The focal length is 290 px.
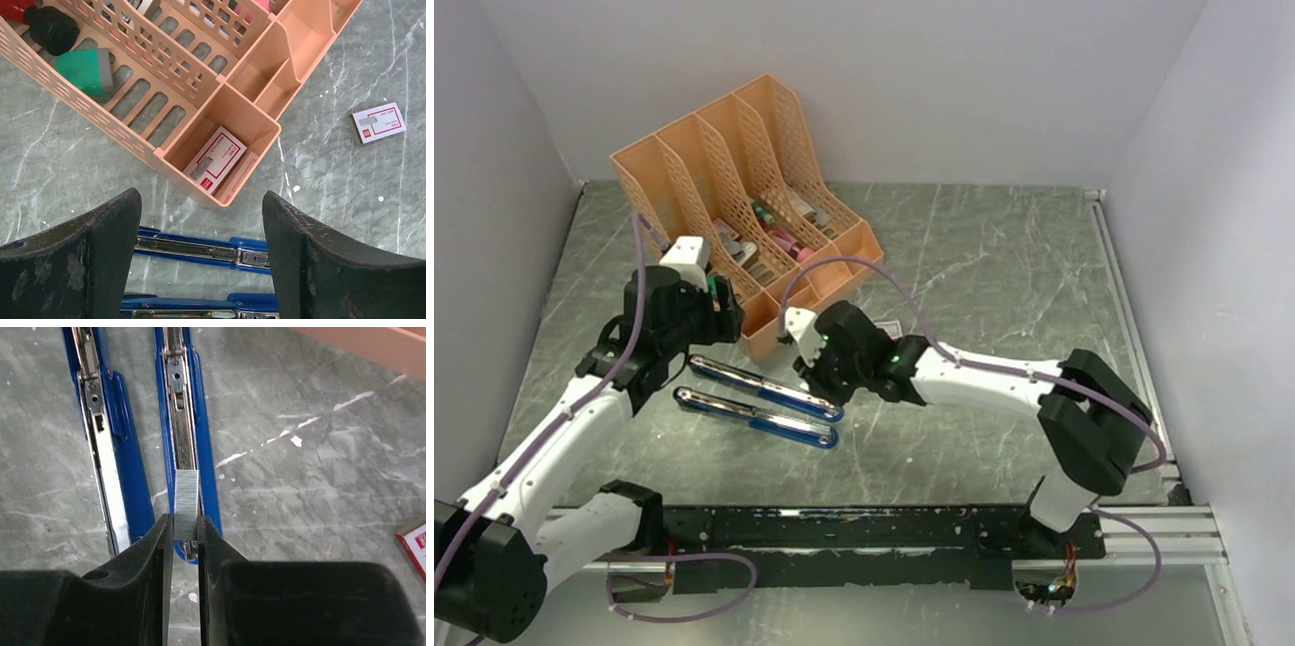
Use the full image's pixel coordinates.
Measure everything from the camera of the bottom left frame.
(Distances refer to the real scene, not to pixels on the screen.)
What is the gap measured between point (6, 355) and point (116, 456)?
4.66 inches

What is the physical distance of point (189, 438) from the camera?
0.186 meters

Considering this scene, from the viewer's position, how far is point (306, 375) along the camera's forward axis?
208mm

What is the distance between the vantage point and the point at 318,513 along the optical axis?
0.219m

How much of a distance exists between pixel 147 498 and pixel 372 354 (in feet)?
0.609

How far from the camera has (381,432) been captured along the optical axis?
214 millimetres

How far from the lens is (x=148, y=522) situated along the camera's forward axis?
0.213 metres

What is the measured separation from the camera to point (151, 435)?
211mm

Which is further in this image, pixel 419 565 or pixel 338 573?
pixel 419 565

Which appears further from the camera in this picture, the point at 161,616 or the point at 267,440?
the point at 267,440

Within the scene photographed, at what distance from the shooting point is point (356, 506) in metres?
0.219

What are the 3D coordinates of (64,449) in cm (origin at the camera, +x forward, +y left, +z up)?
(21.1, 11.2, 2.8)

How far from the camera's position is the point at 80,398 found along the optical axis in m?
0.179

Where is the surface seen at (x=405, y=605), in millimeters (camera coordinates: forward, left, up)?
(32, -21, -13)

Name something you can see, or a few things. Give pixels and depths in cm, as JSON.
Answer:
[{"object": "staples", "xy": [187, 496], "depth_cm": 15.0}, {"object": "blue stapler", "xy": [111, 440], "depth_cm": 18.5}]

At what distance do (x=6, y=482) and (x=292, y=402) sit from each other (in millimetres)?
224

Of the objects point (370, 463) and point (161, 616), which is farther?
point (370, 463)

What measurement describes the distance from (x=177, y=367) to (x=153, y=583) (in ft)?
0.483
